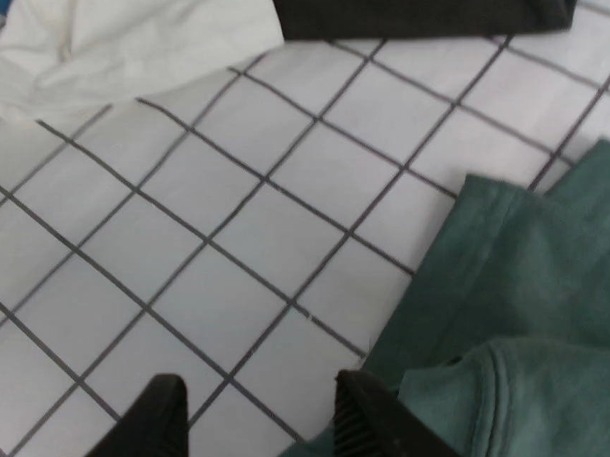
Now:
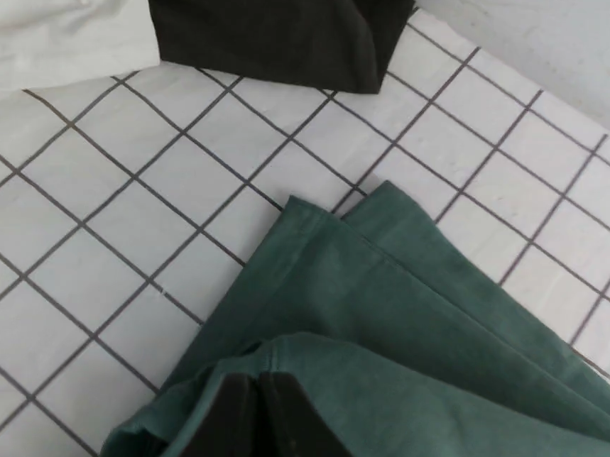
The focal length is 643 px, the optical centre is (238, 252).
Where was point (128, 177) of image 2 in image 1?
[258, 180]
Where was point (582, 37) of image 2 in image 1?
out of view
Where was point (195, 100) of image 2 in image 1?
[329, 78]
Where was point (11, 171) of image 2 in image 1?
[129, 190]
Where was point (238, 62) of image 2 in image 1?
[377, 21]
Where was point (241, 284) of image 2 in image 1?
[412, 298]
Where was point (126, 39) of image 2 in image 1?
[242, 19]
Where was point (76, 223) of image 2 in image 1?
[201, 241]
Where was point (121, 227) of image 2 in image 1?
[253, 240]
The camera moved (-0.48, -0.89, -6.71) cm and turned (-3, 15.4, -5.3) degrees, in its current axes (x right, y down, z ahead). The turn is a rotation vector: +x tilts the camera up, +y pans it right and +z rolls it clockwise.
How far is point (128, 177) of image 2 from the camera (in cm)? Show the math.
Match in image 1: (258, 180)
Lens distortion: small
Without the rotation = (258, 180) rotated by (3, -15.4, 5.3) degrees = (90, 137)
Parallax in y = 137 - 177 = -40 px
Pixels from centre = 137 - 252 = -115 px
Depth = (focal length · move down - pixels from centre · move ahead) / parallax = (643 · (-0.89) - (-115) · (-6.71)) / (-40) = (-572.27 - 771.65) / (-40) = -1343.92 / (-40) = 33.6 cm
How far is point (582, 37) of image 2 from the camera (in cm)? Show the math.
Match in image 1: out of view, so can't triangulate
Estimated depth ≈ 38.4 cm
